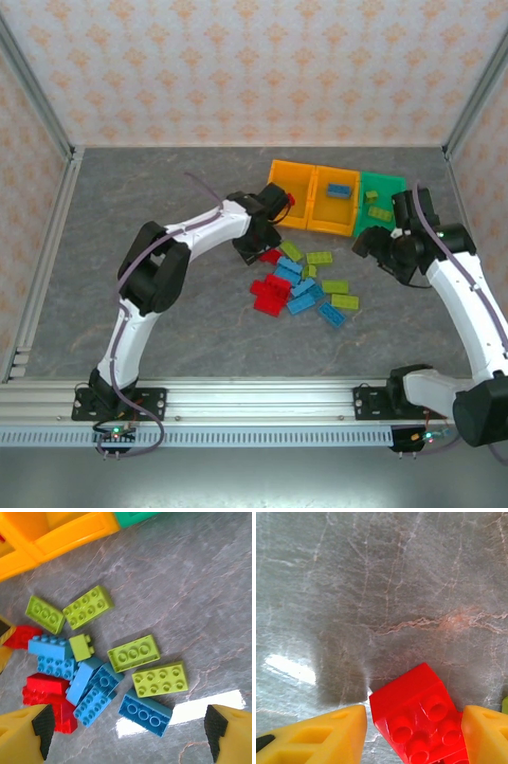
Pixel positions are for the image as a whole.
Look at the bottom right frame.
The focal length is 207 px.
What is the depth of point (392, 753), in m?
0.117
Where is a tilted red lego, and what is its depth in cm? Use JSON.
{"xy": [414, 714], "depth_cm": 8.5}
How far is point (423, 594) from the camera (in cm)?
8.8
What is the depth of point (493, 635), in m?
0.102
